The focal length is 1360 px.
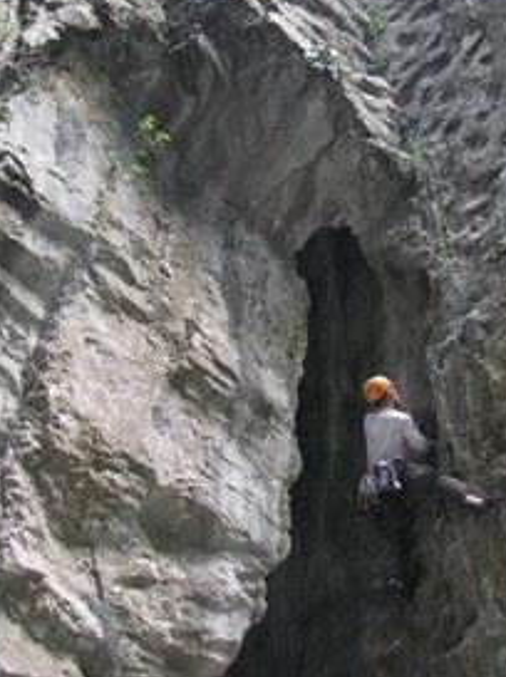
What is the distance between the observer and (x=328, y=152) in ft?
30.1

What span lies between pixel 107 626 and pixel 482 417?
8.60ft

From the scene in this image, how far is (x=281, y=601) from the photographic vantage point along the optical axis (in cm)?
964

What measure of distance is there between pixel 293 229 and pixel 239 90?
1010 millimetres

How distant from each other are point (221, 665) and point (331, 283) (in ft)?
12.3

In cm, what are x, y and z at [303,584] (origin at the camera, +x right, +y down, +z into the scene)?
(35, 170, 945)

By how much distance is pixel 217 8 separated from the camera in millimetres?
8851

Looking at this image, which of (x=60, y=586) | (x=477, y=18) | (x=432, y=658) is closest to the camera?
(x=60, y=586)

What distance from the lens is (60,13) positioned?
842cm

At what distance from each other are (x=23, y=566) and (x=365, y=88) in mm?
4619

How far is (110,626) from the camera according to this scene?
6.84 metres

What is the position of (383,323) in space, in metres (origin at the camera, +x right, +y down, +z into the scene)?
(0.90, -0.10, 9.37)

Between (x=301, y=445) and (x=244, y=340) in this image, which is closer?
(x=244, y=340)

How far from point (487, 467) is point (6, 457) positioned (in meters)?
2.86

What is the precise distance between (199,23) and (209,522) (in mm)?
3351

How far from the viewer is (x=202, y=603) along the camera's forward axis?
23.7 ft

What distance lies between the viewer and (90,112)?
8306mm

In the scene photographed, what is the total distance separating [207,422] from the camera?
25.8ft

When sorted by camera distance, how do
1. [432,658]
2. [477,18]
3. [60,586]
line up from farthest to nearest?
[477,18] > [432,658] > [60,586]

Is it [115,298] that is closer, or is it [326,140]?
[115,298]

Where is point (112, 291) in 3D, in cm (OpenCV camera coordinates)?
(-80, -27, 773)

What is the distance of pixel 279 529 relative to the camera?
25.6 ft
